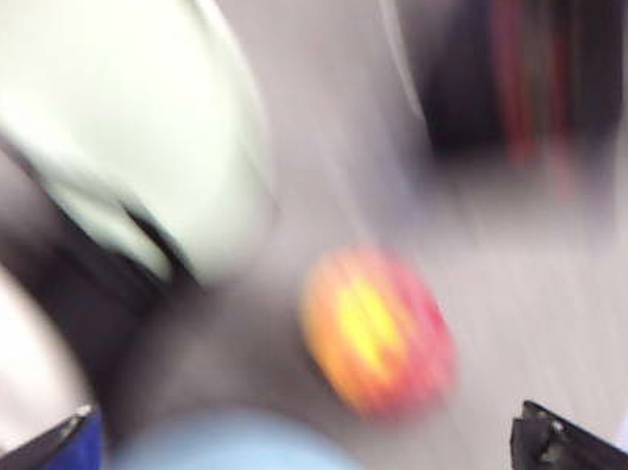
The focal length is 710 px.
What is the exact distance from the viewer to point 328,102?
516 mm

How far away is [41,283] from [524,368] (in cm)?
31.9

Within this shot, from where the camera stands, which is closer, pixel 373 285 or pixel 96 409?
pixel 373 285

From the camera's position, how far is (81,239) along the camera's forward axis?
0.465 metres

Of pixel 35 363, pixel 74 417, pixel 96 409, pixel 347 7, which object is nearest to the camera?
pixel 74 417

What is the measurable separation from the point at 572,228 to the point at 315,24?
24.5cm

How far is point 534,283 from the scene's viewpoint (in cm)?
43.1

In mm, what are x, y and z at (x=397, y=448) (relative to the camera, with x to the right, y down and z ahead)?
(47, 121, 397)

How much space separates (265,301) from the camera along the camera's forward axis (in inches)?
17.99

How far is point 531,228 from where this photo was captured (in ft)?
1.469

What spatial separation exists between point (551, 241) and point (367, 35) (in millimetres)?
207

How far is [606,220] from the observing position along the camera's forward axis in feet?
1.447

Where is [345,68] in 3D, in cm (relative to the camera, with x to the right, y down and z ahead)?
(2.3, -12.0, 52.6)

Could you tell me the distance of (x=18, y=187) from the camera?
21.05 inches

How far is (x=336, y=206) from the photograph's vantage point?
0.479m

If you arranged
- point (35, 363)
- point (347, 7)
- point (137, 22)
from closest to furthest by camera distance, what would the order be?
point (35, 363)
point (137, 22)
point (347, 7)

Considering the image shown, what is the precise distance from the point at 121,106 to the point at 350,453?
241 mm

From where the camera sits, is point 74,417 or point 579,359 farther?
point 579,359

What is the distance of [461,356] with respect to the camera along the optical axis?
41.9 cm

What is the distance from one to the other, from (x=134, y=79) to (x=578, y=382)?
0.305 meters

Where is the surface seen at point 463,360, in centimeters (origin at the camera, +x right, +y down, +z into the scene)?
(8.8, 7.4, 41.7)

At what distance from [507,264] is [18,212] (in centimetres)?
34.5

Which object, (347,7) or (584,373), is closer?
(584,373)
